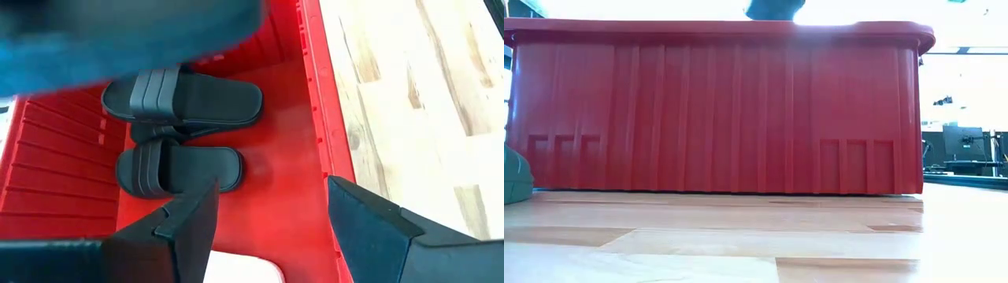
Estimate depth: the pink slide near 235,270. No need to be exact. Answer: Its depth is about 15 inches.
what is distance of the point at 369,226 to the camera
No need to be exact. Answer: Depth: 3 inches.
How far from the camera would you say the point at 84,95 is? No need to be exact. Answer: Around 18 inches.
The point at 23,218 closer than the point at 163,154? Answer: yes
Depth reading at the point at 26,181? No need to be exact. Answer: Looks like 13 inches.
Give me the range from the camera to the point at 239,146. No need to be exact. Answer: Around 18 inches.
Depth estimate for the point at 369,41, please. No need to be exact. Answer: About 18 inches from the camera.
